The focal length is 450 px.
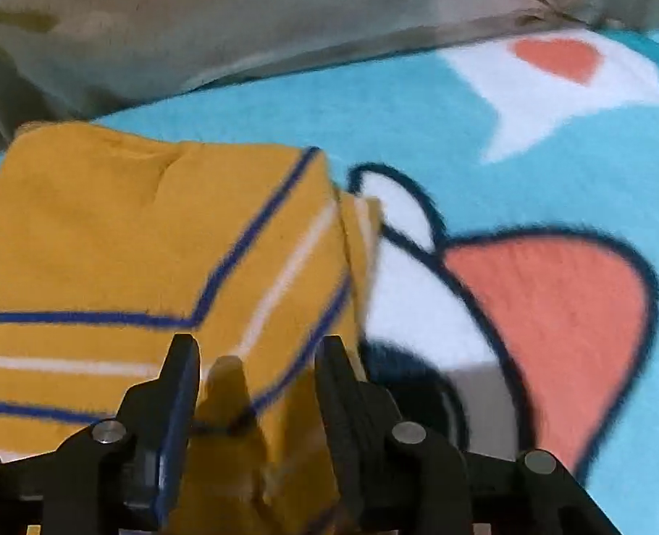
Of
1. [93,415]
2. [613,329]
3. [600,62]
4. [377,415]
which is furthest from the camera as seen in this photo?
[600,62]

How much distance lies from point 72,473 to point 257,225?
0.383 ft

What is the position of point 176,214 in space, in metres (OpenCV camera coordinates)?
(-0.061, -0.021, 0.171)

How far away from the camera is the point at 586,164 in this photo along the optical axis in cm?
19.5

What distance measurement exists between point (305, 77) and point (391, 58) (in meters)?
0.05

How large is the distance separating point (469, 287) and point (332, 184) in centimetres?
7.4

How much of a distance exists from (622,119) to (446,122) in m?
0.11

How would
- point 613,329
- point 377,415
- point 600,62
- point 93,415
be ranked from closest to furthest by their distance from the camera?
point 377,415 < point 93,415 < point 613,329 < point 600,62

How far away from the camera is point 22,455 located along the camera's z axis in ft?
0.43

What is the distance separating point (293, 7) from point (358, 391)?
19.6 centimetres

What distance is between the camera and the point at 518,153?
206 millimetres

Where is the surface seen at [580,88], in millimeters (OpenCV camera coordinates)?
(148, -96, 211)

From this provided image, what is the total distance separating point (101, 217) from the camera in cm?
17.9

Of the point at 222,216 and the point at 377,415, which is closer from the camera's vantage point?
the point at 377,415

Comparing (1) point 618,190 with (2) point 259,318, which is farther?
(1) point 618,190

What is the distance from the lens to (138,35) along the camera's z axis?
20.7cm

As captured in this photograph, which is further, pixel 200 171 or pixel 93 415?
pixel 200 171

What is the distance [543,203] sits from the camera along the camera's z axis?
19.4cm

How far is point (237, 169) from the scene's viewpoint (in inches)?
7.24

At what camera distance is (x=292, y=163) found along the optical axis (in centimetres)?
18.4

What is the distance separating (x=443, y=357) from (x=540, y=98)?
150 mm

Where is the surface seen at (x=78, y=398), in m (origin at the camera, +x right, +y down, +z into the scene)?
(-0.088, 0.050, 0.138)

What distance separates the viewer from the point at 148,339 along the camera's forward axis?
145 mm
